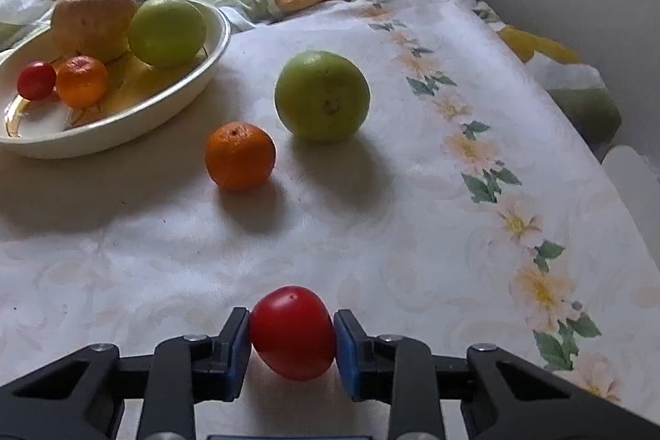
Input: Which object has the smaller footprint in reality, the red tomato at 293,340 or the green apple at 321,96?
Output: red tomato
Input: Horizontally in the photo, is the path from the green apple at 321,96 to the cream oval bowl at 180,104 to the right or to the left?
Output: left
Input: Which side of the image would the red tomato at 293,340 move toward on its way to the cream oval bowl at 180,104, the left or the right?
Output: left
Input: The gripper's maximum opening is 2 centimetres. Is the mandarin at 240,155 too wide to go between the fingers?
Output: Yes
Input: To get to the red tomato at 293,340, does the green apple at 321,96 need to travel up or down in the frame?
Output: down
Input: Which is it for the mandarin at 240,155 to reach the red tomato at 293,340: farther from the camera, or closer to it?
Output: closer
